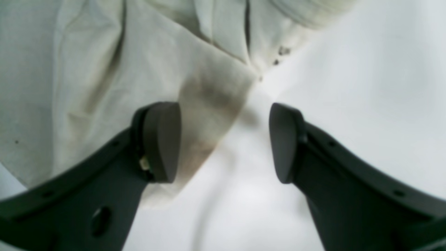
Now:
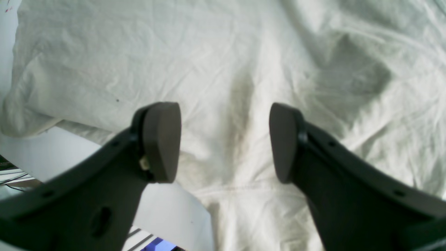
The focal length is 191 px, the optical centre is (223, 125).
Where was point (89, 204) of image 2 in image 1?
on the gripper
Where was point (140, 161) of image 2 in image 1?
on the gripper
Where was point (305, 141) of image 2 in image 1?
on the gripper
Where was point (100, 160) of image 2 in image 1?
on the gripper
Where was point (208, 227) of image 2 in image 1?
out of view
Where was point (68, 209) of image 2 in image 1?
on the gripper
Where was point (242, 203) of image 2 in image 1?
out of view
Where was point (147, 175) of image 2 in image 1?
on the gripper
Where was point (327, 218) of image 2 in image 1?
on the gripper
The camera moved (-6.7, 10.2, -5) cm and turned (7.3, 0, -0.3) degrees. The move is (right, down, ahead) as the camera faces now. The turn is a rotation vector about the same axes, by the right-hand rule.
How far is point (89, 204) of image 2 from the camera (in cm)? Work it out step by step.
Same point in image 1: it moves with the camera, so can't triangulate
Depth ≈ 5.8 cm
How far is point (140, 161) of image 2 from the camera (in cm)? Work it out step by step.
Same point in image 1: it moves with the camera, so can't triangulate
Depth ≈ 8.3 cm
